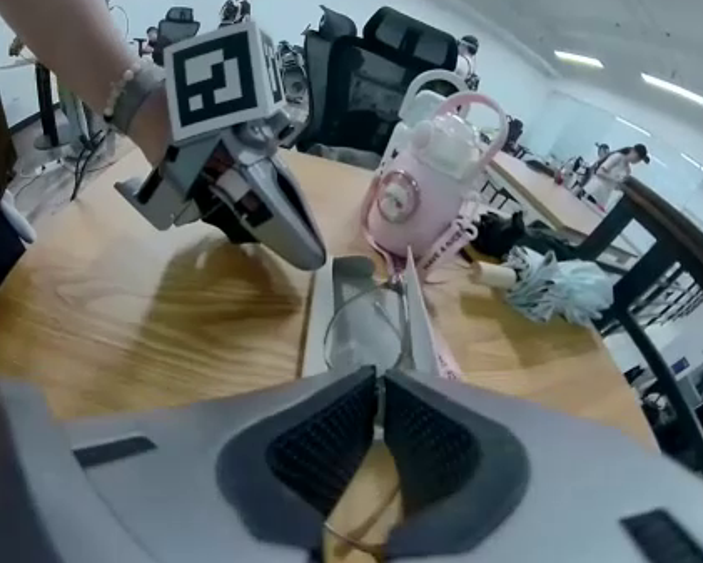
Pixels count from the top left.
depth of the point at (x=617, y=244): 86.2 cm.
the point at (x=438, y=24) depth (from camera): 300.4 cm.
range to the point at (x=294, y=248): 20.0 cm.
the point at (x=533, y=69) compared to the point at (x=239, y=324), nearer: The point at (x=239, y=324).
